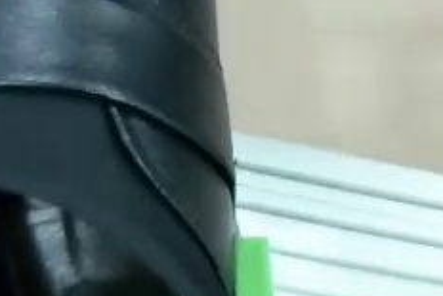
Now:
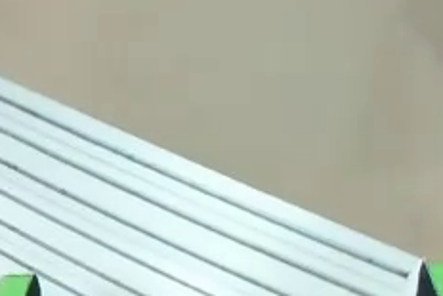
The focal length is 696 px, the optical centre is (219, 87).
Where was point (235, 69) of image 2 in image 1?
out of view
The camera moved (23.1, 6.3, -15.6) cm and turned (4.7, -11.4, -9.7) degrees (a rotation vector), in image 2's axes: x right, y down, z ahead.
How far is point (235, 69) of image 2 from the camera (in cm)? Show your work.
In image 1: out of view, so can't triangulate
Depth by eye ≈ 48.2 cm
